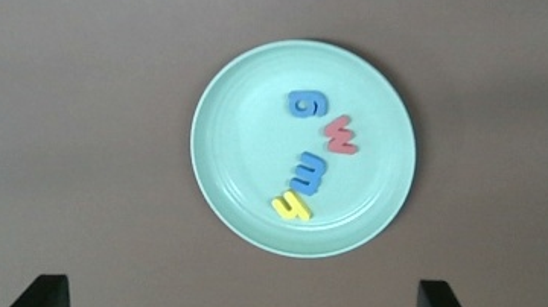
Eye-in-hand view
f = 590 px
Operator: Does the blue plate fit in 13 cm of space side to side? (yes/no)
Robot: no
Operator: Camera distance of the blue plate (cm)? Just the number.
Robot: 54.5
